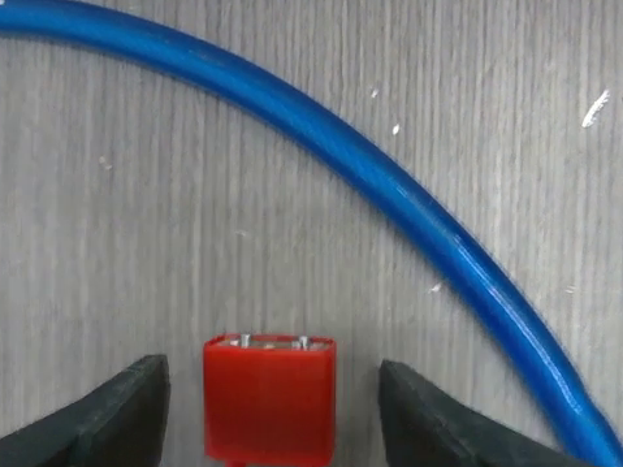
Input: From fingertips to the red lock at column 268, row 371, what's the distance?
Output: Approx. 10 mm
